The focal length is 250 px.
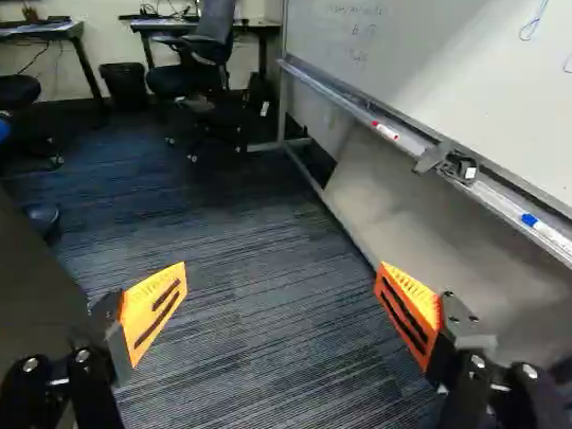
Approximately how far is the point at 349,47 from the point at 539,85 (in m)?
0.677

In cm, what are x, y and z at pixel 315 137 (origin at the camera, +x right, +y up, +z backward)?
(22.6, 61.8, -200.7)

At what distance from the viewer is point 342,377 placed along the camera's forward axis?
90.6 centimetres

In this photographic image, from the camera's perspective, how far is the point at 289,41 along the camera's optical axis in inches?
57.15

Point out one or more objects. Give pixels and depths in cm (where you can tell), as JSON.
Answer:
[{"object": "whiteboard", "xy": [457, 42], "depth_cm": 63.1}, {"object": "office chair", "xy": [206, 47]}, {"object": "black bin", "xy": [123, 86], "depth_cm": 228.9}]

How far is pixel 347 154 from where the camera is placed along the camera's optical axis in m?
1.428

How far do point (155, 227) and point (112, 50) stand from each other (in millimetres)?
2104

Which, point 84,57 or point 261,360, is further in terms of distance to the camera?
point 84,57

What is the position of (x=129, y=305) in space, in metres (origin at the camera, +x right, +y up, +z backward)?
(-0.081, -0.047, -0.127)

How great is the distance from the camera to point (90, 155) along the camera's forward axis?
1.816 metres

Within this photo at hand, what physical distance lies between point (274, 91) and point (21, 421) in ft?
9.448

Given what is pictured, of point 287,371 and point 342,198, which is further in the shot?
point 342,198

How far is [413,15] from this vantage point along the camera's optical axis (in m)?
0.718

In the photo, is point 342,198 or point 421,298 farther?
point 342,198

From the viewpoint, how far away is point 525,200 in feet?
1.896

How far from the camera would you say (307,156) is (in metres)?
1.969

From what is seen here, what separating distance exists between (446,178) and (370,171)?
1.994ft

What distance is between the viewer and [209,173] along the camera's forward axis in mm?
1744
